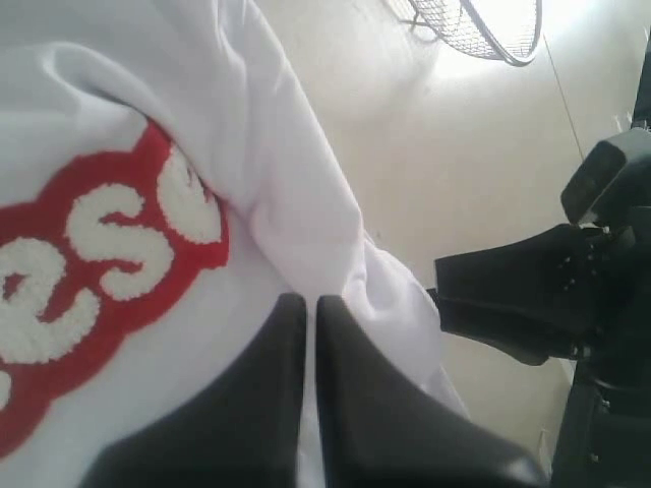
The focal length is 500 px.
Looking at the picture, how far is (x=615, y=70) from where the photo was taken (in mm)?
951

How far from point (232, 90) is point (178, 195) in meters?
0.059

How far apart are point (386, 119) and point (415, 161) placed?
0.043m

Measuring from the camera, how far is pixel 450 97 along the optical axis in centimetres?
43.9

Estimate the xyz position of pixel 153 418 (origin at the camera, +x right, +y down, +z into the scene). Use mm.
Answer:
(-67, 78, 199)

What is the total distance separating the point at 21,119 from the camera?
0.169 m

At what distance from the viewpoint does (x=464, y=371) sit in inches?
15.53

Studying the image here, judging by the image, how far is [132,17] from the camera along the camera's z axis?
20.8cm

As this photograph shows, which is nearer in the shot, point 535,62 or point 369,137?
point 369,137

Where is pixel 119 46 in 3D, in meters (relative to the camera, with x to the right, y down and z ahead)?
(-0.081, -0.070, 0.202)

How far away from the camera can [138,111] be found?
19.4 centimetres

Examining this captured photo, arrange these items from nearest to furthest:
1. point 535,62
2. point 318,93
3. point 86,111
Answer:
point 86,111 < point 318,93 < point 535,62

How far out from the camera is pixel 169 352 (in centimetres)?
20.6

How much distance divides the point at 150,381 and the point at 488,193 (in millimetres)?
363

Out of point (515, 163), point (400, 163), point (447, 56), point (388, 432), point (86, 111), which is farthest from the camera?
point (515, 163)

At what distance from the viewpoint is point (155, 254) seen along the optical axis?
0.197 m

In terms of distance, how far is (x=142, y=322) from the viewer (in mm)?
197

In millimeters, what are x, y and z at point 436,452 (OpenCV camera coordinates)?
(14, 28, 61)

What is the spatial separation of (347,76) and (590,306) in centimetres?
20.2

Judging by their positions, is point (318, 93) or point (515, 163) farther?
point (515, 163)

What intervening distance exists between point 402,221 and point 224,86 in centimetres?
17.7

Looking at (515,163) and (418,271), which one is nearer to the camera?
(418,271)

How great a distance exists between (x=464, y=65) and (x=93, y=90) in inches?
14.42
